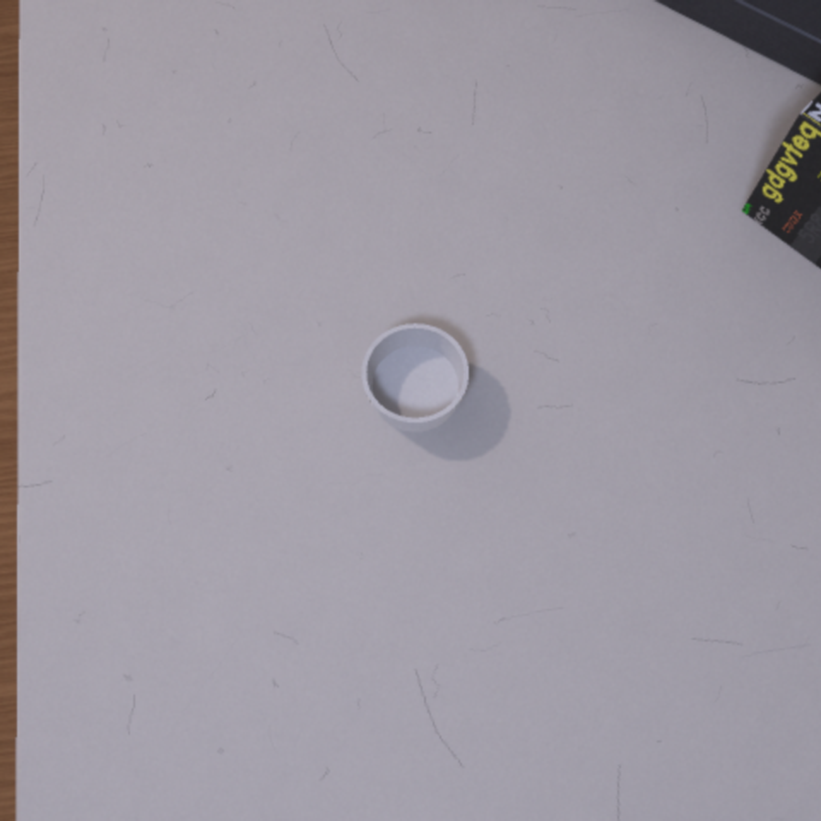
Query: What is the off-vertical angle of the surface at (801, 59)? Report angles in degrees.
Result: 0°
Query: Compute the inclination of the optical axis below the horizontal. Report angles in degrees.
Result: 70°
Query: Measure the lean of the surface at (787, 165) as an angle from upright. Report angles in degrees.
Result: 0°
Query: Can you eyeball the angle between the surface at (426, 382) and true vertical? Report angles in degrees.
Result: 90°
